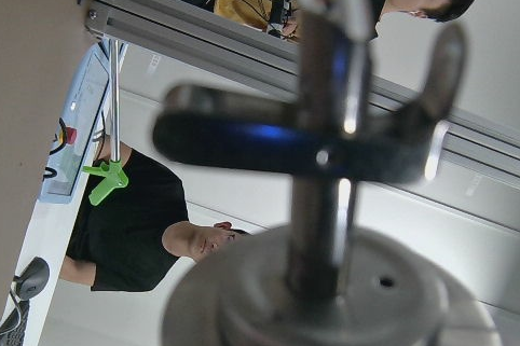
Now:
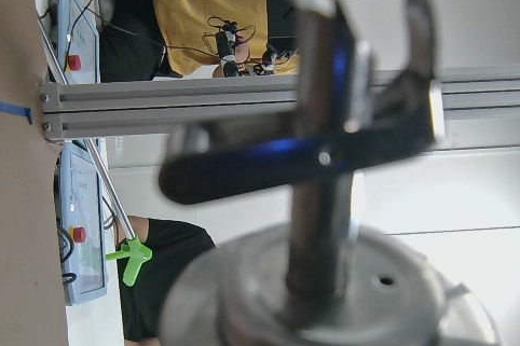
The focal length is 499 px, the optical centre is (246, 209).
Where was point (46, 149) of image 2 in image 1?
[82, 36]
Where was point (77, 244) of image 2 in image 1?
[66, 143]
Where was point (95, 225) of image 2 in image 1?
[85, 133]
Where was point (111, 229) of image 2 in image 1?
[97, 143]
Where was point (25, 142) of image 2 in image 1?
[66, 20]
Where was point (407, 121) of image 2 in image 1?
moved
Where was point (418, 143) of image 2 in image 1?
moved
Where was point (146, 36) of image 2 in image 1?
out of view
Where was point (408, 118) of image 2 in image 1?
moved
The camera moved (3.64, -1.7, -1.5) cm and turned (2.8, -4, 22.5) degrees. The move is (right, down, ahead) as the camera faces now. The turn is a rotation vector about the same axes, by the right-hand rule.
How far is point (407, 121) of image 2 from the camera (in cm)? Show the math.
Same point in image 1: it moved, so can't triangulate
Depth by eye ≈ 12.9 cm
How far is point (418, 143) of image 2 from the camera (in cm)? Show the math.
Same point in image 1: it moved, so can't triangulate
Depth by eye ≈ 13.1 cm
